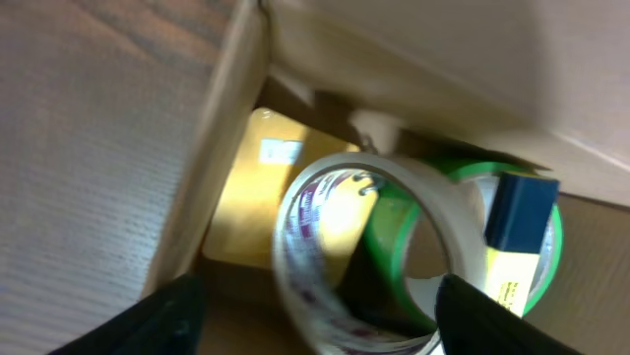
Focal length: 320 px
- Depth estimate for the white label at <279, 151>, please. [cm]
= 17.6
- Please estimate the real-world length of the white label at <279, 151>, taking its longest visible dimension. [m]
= 0.021
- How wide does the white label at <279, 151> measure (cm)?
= 1.3
